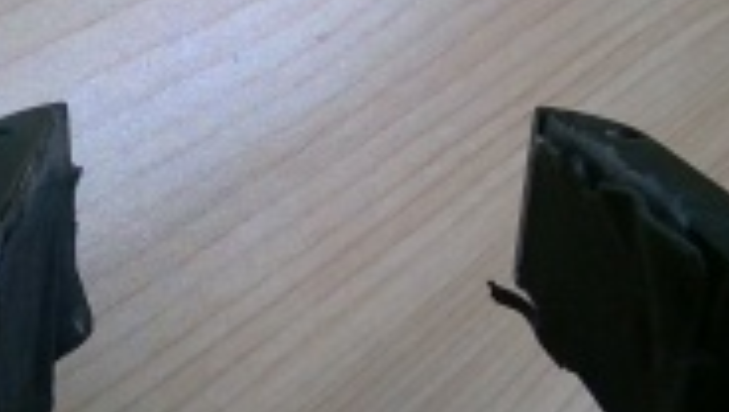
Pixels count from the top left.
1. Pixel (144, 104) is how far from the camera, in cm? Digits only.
15.0
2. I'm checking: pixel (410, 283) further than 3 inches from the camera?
yes
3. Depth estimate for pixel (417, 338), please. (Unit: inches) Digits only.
6.4
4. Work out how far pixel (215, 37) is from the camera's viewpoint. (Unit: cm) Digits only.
16.1
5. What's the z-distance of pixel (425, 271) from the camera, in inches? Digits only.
6.6
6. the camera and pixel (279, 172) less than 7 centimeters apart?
no
